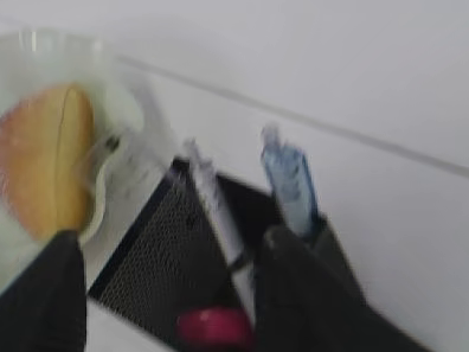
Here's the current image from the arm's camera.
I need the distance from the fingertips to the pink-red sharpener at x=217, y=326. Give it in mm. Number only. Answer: 164
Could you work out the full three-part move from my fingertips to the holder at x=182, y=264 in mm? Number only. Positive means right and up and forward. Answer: (+9, -102, +124)
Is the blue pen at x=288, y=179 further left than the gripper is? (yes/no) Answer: no
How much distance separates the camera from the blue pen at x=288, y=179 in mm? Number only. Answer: 190
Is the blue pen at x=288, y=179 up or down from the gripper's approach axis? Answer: down
